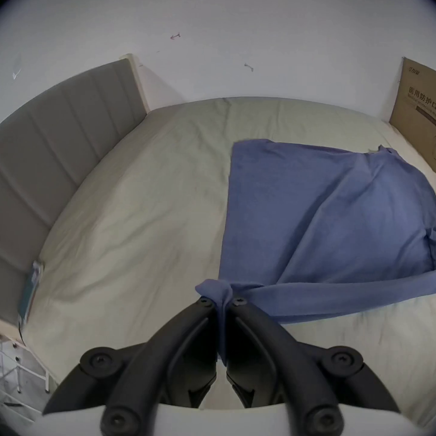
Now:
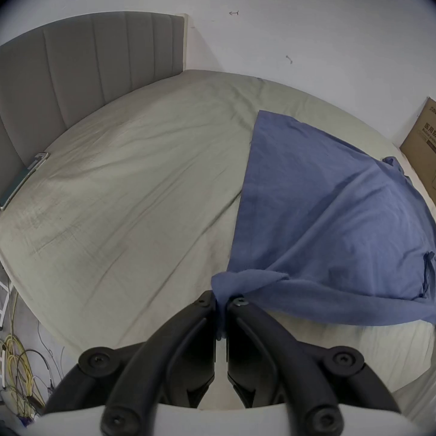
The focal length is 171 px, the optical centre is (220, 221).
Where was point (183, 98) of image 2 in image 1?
[147, 165]
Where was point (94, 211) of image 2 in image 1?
[102, 340]
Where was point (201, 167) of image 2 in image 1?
[175, 280]
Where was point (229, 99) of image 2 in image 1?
[193, 151]
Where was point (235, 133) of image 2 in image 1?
[203, 214]
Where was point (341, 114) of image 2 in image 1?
[320, 111]
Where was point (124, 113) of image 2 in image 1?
[95, 202]
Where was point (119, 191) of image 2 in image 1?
[114, 319]
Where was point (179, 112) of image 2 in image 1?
[144, 193]
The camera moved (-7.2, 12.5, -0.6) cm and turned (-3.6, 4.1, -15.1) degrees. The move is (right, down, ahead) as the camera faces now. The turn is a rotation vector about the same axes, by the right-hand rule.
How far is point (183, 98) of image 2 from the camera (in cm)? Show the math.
Match in image 1: (147, 165)
Lens distortion: too large to triangulate
Estimated depth ≈ 39.9 cm
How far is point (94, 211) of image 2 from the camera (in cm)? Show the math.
Match in image 1: (102, 340)
Lens distortion: too large to triangulate
Estimated depth ≈ 17.4 cm
